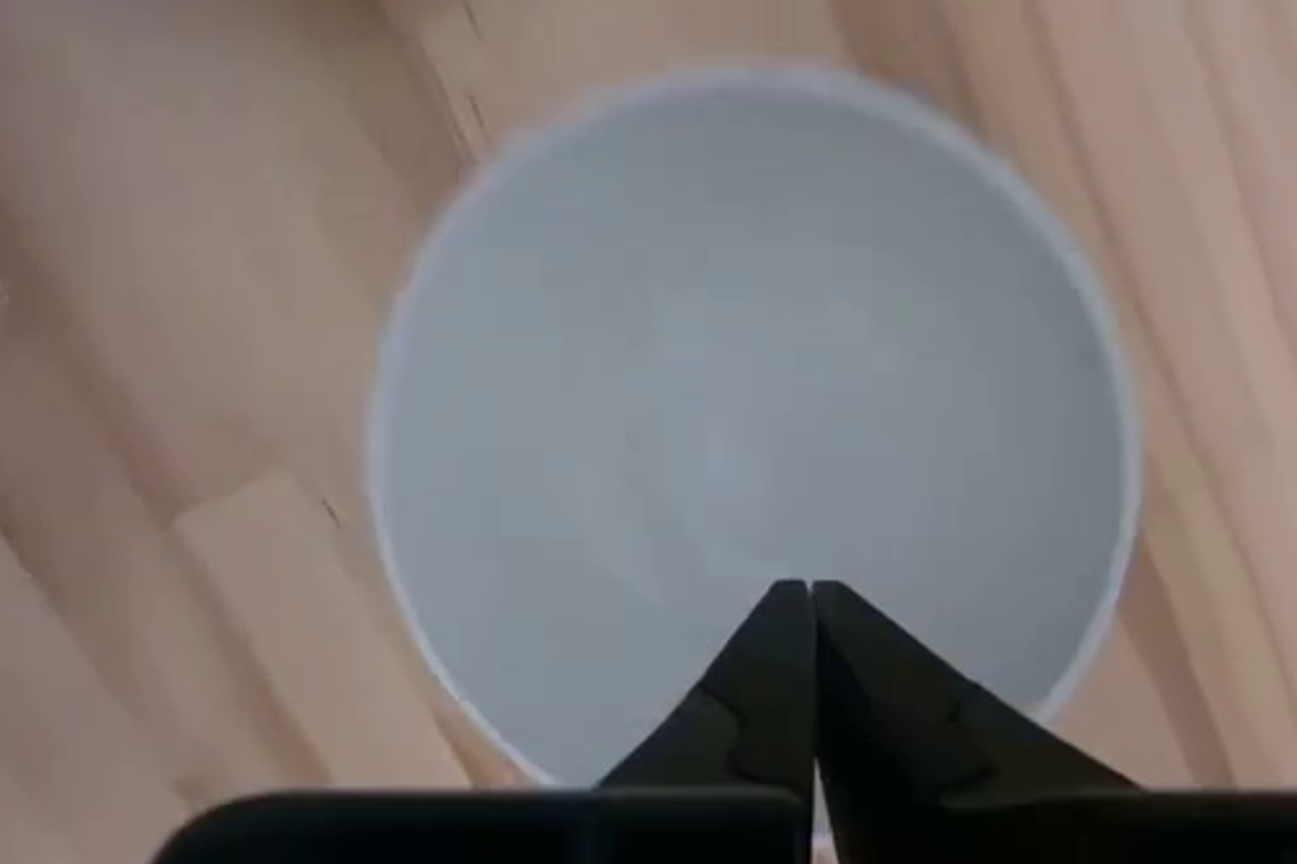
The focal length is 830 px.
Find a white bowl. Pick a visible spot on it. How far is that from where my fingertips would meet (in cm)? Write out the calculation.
Where the fingertips would meet: pixel (822, 611), depth ≈ 10.9 cm
White bowl: pixel (751, 357), depth ≈ 23.3 cm
Forward = object depth − fingertip depth = 23.3 − 10.9 = 12.4 cm
Right of the fingertips ≈ -0.8 cm
Down from the fingertips ≈ -5.0 cm
Straight-line distance = √(forward² + right² + down²) = √(12.4² + (-0.8)² + (-5.0)²) = 13.4 cm
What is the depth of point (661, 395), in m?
0.23
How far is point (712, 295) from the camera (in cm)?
22.0
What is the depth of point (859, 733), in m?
0.08
